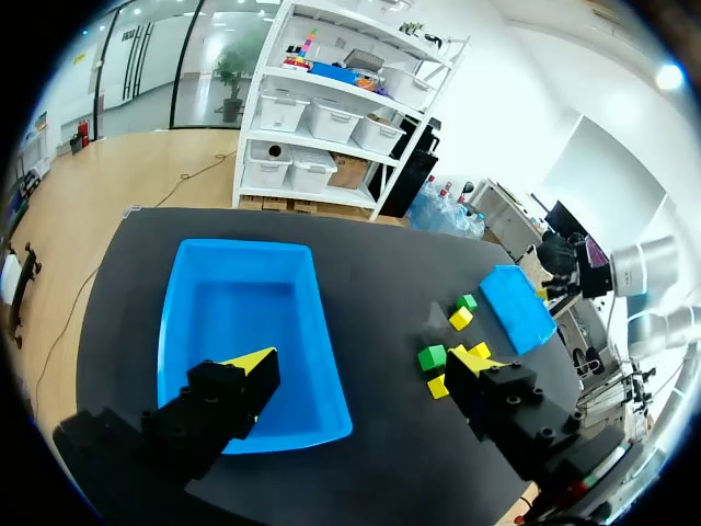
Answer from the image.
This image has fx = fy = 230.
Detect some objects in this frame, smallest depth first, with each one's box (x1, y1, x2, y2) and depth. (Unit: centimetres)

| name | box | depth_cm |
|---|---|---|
| large blue plastic tray | [158, 239, 353, 454] | 26.6 |
| yellow cube | [427, 375, 449, 399] | 28.6 |
| green cube | [418, 345, 447, 371] | 30.8 |
| yellow cube | [468, 342, 491, 358] | 35.1 |
| yellow cube | [449, 307, 473, 331] | 39.7 |
| small blue plastic tray | [480, 265, 556, 355] | 41.5 |
| green cube | [456, 294, 478, 312] | 43.0 |
| white storage shelf | [264, 66, 423, 119] | 93.9 |
| clear plastic storage bin | [260, 89, 310, 133] | 104.1 |
| clear plastic storage bin | [309, 98, 364, 144] | 118.0 |
| white storage shelf | [248, 115, 399, 167] | 119.4 |
| clear plastic storage bin | [243, 141, 292, 188] | 129.0 |
| clear plastic storage bin | [353, 116, 406, 156] | 136.7 |
| clear plastic storage bin | [290, 147, 337, 193] | 141.2 |
| cardboard box | [327, 152, 368, 190] | 164.2 |
| white storage shelf | [240, 180, 376, 209] | 177.8 |
| large plastic water bottle | [407, 175, 438, 220] | 189.4 |

